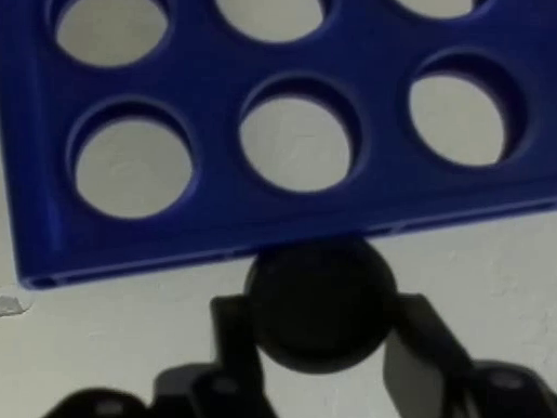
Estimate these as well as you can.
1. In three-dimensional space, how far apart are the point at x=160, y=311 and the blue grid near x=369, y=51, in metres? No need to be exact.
0.20 metres
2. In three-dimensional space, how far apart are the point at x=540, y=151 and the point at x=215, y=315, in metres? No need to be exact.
0.07 metres
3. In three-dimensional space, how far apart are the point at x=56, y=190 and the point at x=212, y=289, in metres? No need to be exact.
0.20 metres
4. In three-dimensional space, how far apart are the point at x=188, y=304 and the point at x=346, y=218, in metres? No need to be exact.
0.19 metres
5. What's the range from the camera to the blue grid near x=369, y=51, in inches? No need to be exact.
7 inches
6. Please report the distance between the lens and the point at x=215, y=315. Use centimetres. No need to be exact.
16 centimetres
